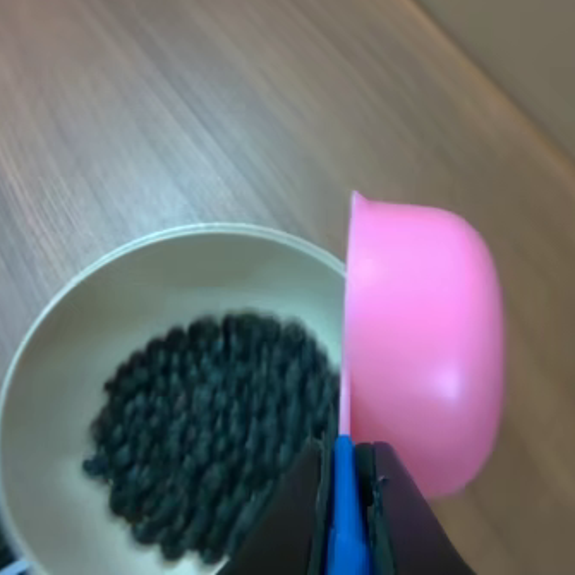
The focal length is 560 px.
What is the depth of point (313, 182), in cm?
40.5
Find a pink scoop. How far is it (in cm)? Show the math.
Pixel: (421, 297)
Endpoints: (343, 342), (502, 350)
Span in the image = √((502 − 343)² + (350 − 342)²) = 159 px
Actual span ≈ 3.6 cm
Depth = focal length × actual span / span in the image = 560 × 3.6 / 159 = 12.7 cm
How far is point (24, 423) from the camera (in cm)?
22.5
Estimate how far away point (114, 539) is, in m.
0.239
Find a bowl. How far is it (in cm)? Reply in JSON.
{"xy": [196, 272], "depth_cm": 27.8}
